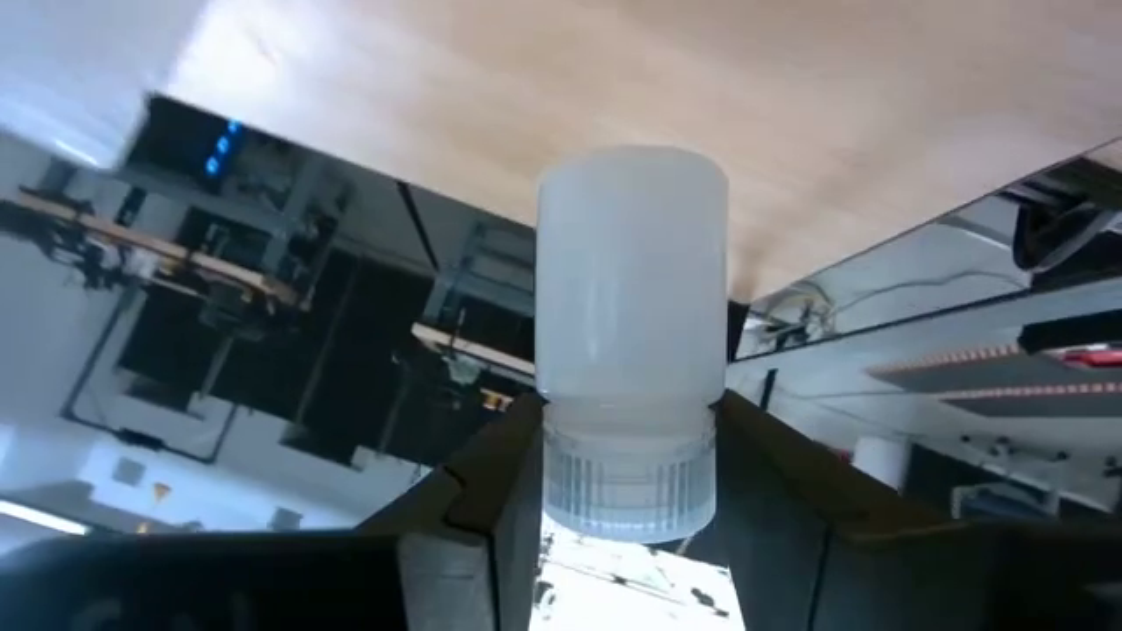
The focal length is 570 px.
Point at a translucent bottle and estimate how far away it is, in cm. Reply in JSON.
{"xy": [633, 202], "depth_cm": 10.5}
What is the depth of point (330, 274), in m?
2.960
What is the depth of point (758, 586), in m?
0.079
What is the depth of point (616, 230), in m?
0.105
